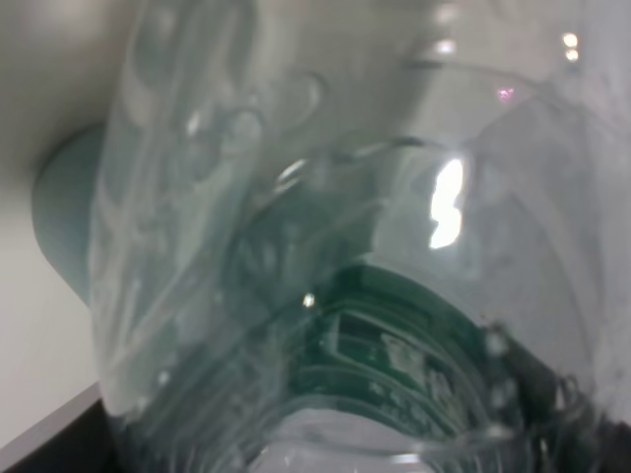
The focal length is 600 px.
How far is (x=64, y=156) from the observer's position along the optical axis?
22.5cm

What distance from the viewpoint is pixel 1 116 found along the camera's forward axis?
19.7 cm

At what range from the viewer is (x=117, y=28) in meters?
0.214

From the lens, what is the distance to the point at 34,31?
0.619 feet

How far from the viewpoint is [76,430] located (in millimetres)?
89

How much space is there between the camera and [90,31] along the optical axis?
0.674 feet
